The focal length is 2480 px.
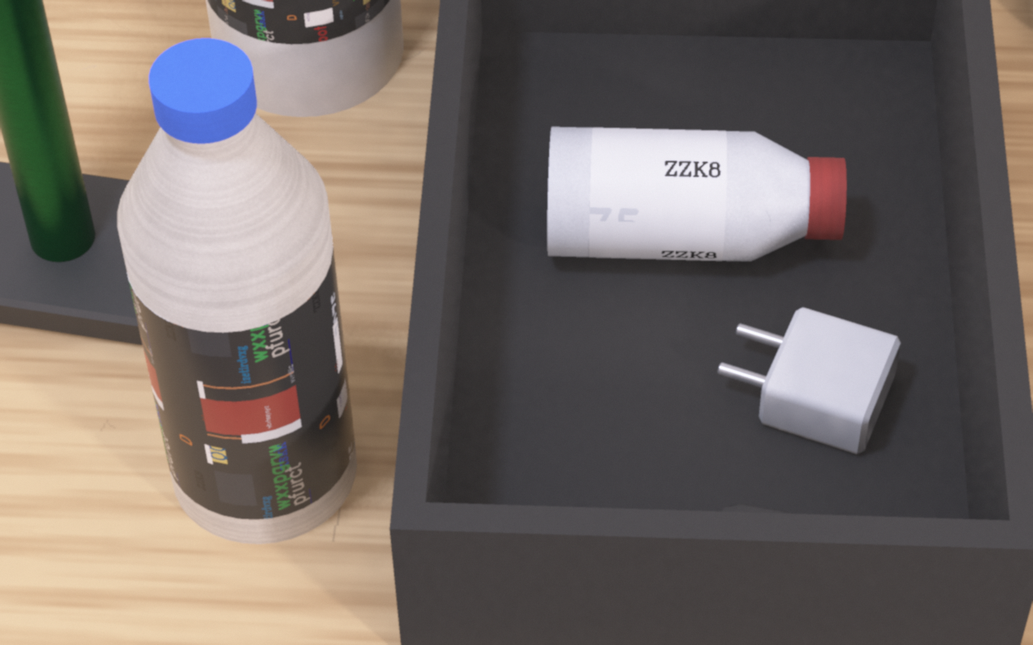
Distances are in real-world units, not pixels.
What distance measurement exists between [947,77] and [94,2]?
34.6 centimetres

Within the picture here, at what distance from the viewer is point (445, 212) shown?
840mm

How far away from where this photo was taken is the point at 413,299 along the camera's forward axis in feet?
2.677

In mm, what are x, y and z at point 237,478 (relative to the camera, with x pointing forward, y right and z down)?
(816, -92, 51)

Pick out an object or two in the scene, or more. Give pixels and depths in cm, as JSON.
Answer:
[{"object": "bottle", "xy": [686, 194], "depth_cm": 88.4}]

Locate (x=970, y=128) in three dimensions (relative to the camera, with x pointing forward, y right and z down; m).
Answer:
(0.868, 0.159, -0.068)

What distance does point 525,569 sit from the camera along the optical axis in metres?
0.773

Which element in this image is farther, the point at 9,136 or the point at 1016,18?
the point at 1016,18

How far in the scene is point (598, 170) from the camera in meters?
0.886

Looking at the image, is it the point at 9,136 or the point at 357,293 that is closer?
the point at 9,136

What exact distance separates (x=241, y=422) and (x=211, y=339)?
0.141 feet

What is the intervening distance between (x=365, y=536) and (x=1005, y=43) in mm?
341

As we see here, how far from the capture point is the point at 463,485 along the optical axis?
856 millimetres

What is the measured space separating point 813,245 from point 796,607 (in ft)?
0.605

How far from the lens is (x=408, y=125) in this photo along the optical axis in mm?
968

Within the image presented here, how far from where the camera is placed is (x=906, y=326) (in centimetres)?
89.7

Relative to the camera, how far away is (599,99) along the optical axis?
971mm

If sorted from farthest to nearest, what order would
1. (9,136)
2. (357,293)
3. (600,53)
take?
1. (600,53)
2. (357,293)
3. (9,136)
